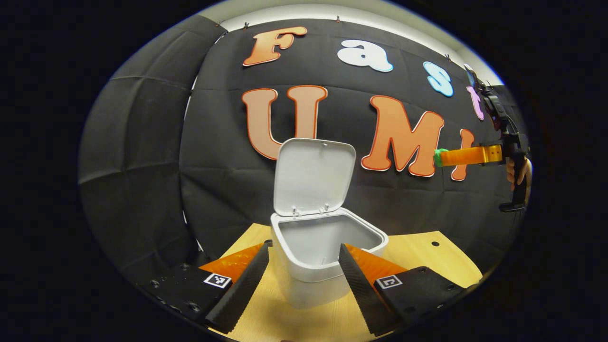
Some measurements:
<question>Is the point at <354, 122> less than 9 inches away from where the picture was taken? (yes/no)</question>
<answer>no</answer>
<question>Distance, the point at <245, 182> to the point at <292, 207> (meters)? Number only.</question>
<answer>0.348</answer>
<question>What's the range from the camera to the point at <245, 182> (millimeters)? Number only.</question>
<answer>636</answer>
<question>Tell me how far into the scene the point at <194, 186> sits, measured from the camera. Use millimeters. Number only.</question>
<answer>576</answer>
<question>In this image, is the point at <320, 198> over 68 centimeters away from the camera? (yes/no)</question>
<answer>no</answer>
